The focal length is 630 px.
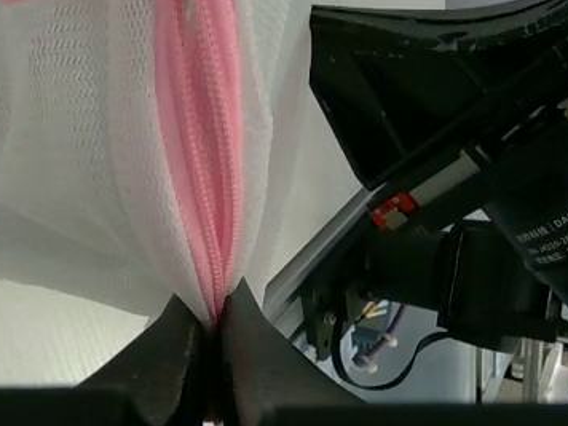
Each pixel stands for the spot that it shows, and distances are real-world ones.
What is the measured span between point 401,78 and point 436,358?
23.58 inches

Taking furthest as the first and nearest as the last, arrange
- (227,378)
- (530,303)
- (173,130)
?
(530,303) > (173,130) > (227,378)

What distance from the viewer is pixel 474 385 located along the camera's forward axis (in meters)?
0.979

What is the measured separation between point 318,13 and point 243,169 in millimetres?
151

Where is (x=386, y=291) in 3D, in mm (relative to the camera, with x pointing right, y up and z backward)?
(80, -61, -506)

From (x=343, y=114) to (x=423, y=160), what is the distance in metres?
0.041

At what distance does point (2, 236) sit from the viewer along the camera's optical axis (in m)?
0.216

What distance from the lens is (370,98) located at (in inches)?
9.33

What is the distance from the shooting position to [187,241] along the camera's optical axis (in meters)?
0.115

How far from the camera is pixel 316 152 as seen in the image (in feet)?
1.451

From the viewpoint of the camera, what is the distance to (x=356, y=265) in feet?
1.640

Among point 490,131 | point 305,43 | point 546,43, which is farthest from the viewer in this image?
point 305,43

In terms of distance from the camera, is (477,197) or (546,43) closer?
(546,43)

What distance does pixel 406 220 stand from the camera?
9.07 inches

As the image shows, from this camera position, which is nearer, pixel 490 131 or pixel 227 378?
pixel 227 378

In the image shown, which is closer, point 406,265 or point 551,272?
point 551,272

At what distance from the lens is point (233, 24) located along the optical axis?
0.372 feet

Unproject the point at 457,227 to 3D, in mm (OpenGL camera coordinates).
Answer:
(123, -10, -463)

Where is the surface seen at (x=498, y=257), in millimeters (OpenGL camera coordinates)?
(144, -30, -440)

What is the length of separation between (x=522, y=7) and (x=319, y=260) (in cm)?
27.6

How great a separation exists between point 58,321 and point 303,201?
0.214m

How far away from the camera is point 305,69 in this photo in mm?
254

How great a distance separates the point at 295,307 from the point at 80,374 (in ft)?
0.637
